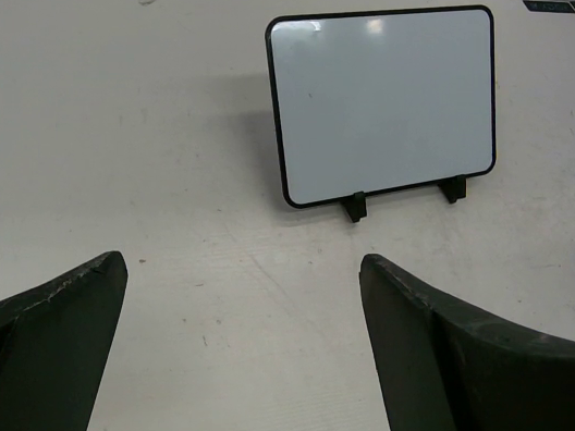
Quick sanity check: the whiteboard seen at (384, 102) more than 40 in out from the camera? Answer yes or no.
No
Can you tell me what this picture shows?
A small blank whiteboard with a black border and two black feet sits on a scuffed pale surface, with dark gripper fingers in the foreground.
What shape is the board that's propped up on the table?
Rectangle with rounded corners
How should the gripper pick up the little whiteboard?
Grip it gently by its black-trimmed edge so the white writing surface doesn't get scratched.
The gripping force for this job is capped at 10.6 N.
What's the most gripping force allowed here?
The gripping force may go up to 10.6 N.
